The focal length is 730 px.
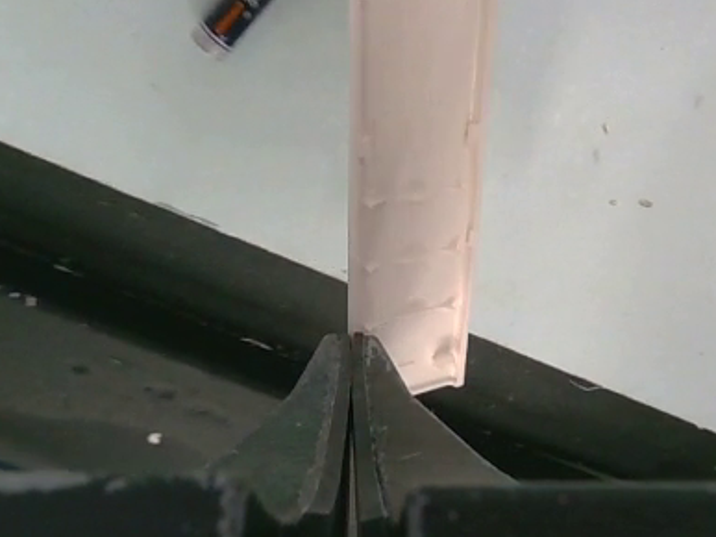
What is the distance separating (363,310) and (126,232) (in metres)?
0.093

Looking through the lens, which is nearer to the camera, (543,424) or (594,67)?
(594,67)

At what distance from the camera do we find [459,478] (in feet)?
0.261

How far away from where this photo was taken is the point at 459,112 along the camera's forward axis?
5.38 inches

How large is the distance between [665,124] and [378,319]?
0.323 ft

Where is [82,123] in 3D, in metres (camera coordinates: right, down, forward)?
(-0.073, -0.038, 0.191)

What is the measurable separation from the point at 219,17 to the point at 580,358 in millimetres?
141

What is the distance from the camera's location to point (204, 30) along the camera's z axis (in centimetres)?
17.7

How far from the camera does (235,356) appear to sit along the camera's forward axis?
0.223m

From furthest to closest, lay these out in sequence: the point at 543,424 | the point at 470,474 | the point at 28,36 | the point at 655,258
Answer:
the point at 543,424
the point at 655,258
the point at 28,36
the point at 470,474

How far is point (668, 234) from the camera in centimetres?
20.2

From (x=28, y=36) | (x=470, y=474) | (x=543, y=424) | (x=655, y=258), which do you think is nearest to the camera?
(x=470, y=474)

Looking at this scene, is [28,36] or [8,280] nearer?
[28,36]

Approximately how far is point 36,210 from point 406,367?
0.121 metres

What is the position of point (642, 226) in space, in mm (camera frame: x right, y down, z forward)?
(80, -12, 202)

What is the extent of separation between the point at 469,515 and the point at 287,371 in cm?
19.5

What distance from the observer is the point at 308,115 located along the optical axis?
19.0cm

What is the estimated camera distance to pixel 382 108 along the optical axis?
0.131 meters

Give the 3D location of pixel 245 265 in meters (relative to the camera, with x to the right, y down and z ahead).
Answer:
(-0.033, -0.001, 0.212)

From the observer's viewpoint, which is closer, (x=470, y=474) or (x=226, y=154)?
(x=470, y=474)

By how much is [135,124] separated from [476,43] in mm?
100

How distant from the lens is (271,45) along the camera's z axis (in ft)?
0.600

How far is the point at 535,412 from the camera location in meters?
0.227
